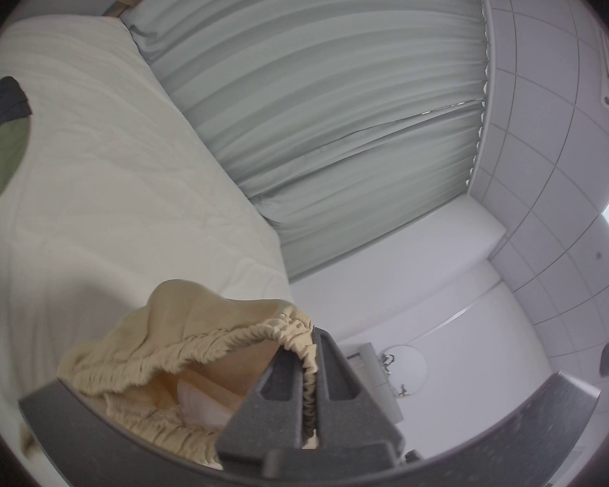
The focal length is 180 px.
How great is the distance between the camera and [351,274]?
6.636 ft

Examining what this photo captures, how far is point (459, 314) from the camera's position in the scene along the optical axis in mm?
1816

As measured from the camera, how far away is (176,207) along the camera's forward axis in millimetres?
523

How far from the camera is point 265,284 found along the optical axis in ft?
3.128

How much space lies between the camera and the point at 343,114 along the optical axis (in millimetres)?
1026

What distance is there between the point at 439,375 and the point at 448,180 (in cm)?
236.4

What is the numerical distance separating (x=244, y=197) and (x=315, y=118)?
0.732 metres

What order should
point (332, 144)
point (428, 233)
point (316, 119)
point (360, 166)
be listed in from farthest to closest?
point (428, 233)
point (360, 166)
point (332, 144)
point (316, 119)

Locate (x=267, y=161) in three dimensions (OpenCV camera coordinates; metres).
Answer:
(-0.261, -0.573, 1.189)

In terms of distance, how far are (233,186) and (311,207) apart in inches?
25.88

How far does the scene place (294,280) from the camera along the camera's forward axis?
2206 mm

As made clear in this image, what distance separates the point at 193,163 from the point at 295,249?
129.9 cm

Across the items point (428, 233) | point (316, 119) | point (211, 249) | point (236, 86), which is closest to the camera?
point (211, 249)

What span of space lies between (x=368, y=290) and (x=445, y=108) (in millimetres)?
1916

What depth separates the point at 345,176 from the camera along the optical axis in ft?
4.526

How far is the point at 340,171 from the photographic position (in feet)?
4.386

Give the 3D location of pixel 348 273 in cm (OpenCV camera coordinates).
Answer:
(50.6, 34.1, 204.3)

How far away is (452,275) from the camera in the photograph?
166.7 cm

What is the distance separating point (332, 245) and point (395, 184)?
90.1 centimetres

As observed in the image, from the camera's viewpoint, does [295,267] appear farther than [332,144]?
Yes

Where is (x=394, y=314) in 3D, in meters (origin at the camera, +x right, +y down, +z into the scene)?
(1.122, 0.895, 2.031)

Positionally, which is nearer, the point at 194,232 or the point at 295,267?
the point at 194,232

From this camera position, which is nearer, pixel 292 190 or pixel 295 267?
pixel 292 190
